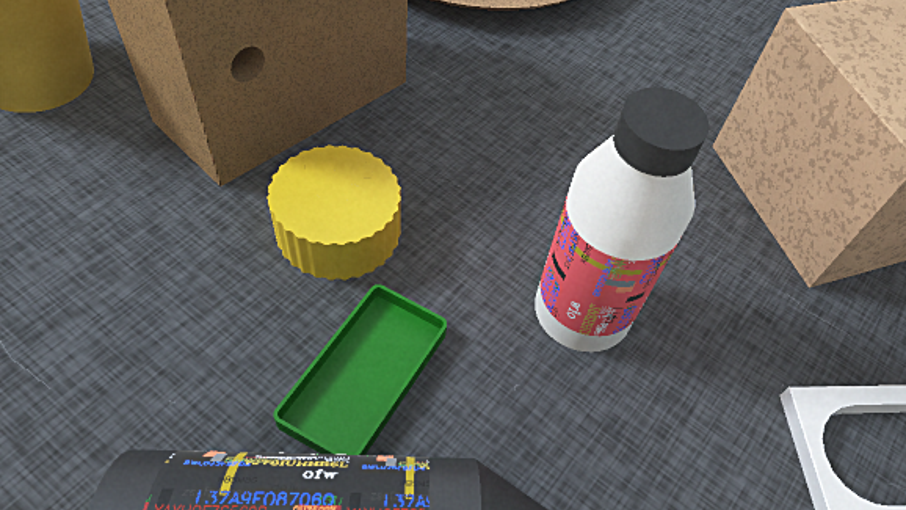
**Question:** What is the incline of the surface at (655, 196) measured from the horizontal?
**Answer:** ~66°

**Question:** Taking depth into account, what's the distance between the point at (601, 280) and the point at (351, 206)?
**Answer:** ~5 in

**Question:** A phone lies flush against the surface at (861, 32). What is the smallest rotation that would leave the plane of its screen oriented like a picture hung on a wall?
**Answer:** ~90°

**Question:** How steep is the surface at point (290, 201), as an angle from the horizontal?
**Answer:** ~0°

